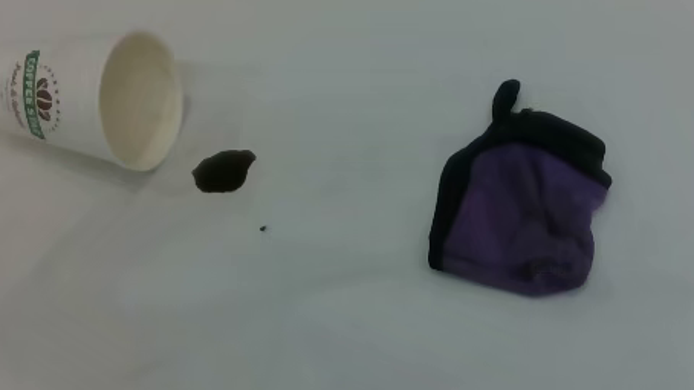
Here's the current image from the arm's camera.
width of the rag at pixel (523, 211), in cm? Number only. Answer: 10.2
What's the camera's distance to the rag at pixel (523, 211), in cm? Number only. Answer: 56.3
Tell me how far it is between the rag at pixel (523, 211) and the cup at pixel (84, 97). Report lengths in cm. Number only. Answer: 27.2
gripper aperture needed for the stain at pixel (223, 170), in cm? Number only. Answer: 3.7
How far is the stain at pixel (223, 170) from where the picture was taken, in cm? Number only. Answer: 61.7
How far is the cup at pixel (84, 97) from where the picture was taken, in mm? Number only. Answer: 562
